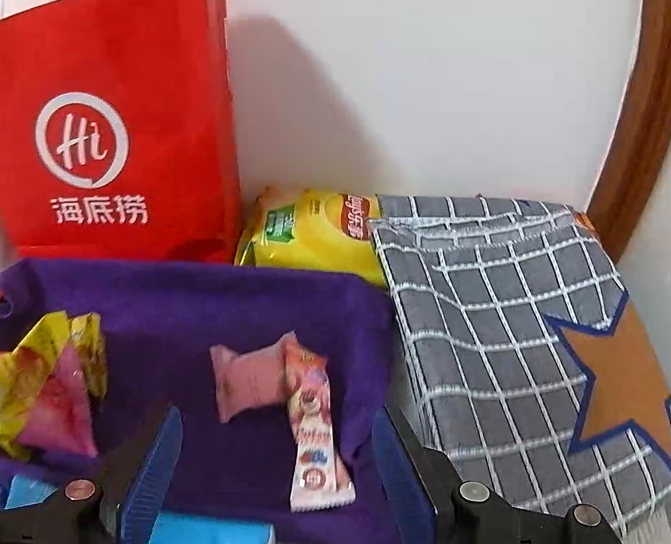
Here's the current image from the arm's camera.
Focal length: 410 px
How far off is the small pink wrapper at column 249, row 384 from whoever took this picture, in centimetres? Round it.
27 centimeters
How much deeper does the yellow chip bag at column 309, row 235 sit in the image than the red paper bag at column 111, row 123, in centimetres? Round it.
12 centimeters
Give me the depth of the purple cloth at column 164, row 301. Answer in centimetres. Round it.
33 centimeters
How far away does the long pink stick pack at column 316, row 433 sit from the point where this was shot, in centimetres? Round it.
24 centimeters
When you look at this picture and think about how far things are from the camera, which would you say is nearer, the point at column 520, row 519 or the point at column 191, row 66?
the point at column 520, row 519
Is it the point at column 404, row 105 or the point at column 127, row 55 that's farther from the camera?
the point at column 404, row 105
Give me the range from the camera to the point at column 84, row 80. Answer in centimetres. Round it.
22 centimeters
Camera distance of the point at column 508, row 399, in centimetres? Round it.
27 centimeters
